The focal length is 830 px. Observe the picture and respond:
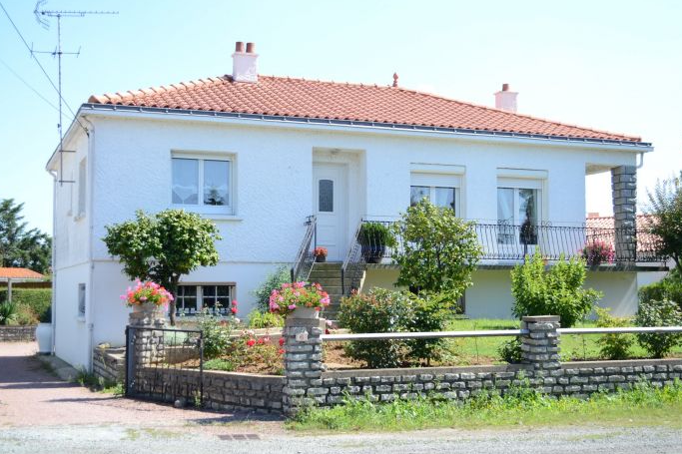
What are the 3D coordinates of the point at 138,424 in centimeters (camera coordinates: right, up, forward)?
(-260, -253, 1057)

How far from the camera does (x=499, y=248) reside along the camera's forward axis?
2023cm

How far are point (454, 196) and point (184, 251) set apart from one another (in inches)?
297

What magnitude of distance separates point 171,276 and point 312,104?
19.7 feet

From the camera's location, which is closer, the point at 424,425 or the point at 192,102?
the point at 424,425

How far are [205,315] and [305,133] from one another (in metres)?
5.66

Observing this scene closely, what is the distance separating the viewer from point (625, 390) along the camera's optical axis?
12.1 metres

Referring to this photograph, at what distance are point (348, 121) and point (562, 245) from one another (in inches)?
256

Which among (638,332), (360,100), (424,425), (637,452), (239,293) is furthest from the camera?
(360,100)

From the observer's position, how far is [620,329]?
1219 centimetres

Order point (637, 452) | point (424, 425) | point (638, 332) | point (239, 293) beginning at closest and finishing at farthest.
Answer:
1. point (637, 452)
2. point (424, 425)
3. point (638, 332)
4. point (239, 293)

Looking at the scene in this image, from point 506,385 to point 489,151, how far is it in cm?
963

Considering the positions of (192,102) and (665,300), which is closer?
(665,300)

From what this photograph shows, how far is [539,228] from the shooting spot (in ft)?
68.2

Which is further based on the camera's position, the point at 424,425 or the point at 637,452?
the point at 424,425

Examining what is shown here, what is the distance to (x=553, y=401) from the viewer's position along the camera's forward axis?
1153 cm

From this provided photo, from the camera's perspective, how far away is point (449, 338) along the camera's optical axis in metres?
12.2

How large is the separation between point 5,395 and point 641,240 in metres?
15.8

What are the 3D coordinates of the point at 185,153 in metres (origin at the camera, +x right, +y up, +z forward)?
(-3.35, 1.59, 17.75)

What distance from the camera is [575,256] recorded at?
18872 mm

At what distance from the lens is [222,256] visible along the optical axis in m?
17.5

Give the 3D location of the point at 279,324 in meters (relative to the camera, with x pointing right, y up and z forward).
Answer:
(-1.17, -1.85, 15.60)

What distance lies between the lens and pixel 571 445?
29.7 ft
